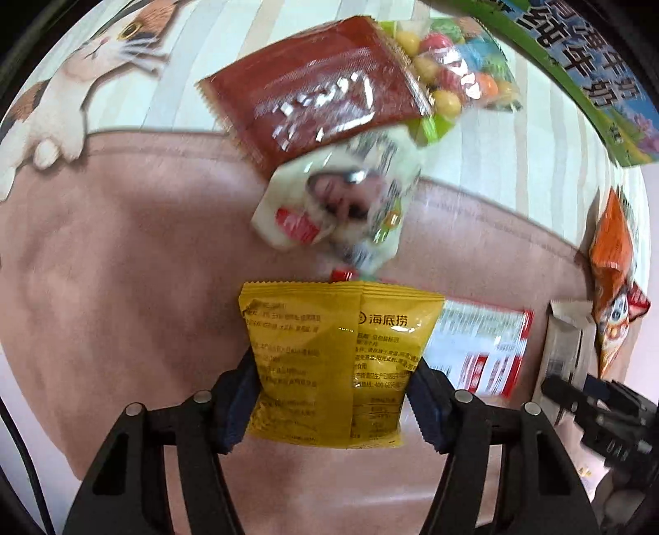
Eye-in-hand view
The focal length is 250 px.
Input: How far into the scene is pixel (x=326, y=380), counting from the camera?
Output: 0.086 metres
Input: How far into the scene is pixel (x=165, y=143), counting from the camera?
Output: 0.102 metres
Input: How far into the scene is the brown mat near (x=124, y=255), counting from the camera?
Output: 0.109 metres
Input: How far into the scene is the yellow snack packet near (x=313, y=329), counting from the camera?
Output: 0.084 metres
